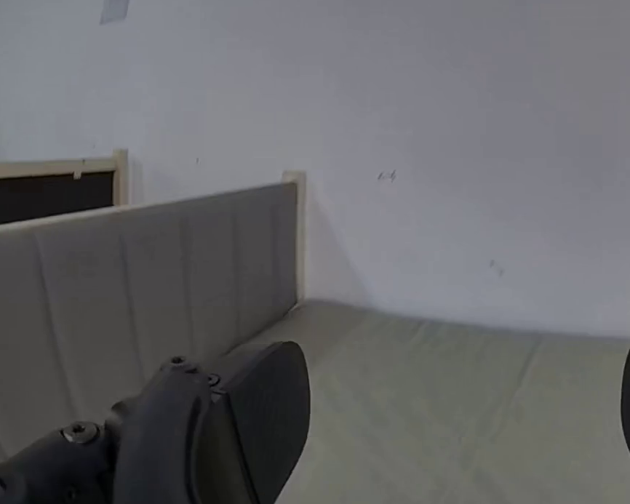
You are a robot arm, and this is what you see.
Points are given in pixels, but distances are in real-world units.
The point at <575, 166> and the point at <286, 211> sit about 31.6 in from each other.
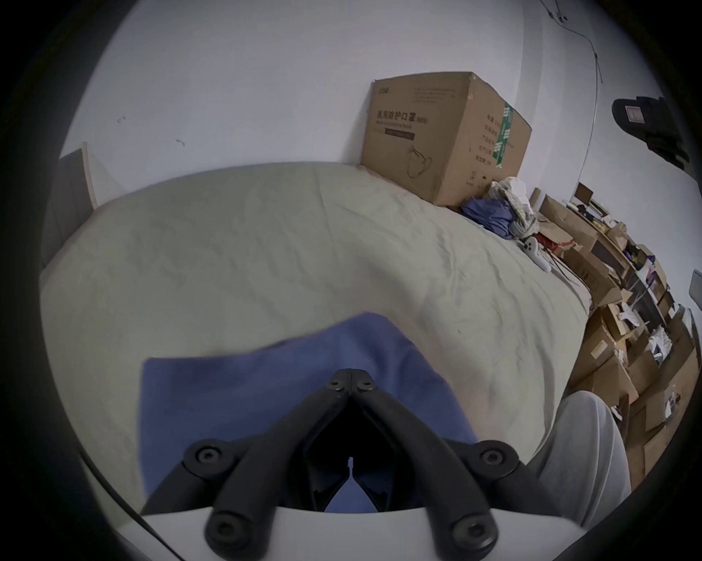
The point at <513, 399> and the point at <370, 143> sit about 44.5 in from each other.
